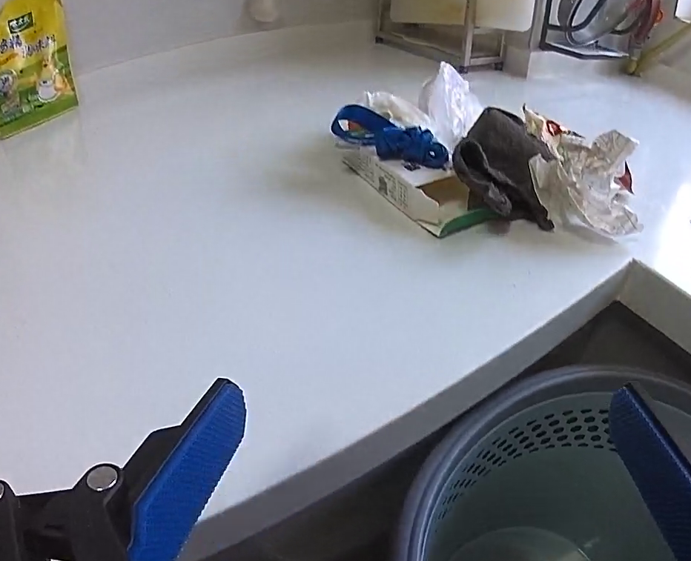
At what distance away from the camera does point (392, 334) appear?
21.5 centimetres

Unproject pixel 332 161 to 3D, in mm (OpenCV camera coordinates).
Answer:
(-12, -93, 350)

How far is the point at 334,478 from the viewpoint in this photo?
18.2 cm

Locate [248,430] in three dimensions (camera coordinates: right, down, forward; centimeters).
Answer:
(-4.1, 6.1, 17.7)

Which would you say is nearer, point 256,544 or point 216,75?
point 256,544

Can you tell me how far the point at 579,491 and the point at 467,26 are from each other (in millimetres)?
559

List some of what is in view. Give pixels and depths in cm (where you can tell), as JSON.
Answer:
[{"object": "white counter", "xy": [168, 242], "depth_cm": 27.5}, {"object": "dark grey rag", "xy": [494, 161]}, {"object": "opened carton", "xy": [405, 198], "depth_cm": 28.4}, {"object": "yellow-green pouch", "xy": [29, 64]}, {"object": "grey-rimmed perforated bin", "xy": [417, 502], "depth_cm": 21.5}, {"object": "blue strap", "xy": [405, 143], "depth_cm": 28.3}]

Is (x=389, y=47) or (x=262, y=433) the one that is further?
(x=389, y=47)

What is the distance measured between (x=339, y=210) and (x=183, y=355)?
14.2 centimetres

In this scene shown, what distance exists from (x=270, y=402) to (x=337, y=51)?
0.612 metres

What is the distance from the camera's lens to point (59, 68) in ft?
1.532

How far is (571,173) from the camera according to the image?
245mm

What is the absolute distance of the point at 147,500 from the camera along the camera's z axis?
0.235 feet

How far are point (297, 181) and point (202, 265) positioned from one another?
10.6cm

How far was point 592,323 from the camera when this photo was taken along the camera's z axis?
309mm

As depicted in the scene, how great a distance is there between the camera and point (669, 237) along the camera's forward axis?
270 mm

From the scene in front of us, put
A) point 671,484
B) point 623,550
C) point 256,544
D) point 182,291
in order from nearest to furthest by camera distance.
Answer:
point 671,484, point 256,544, point 182,291, point 623,550

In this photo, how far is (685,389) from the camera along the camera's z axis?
9.43 inches
